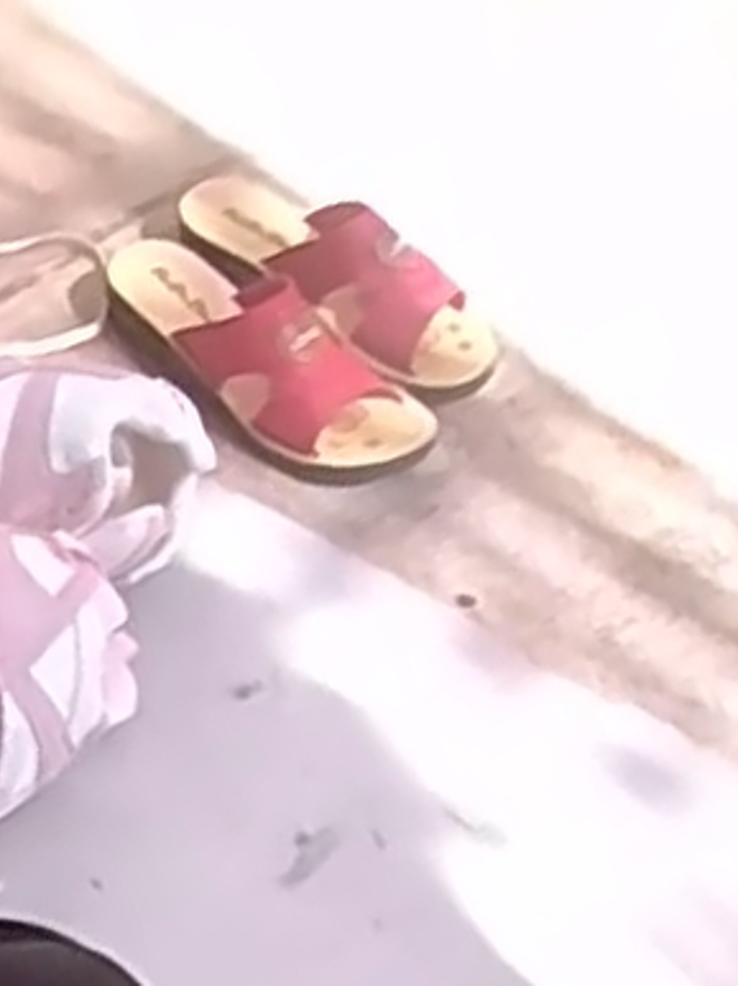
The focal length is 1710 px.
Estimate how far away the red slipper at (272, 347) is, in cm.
101.4
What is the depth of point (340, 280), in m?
1.027
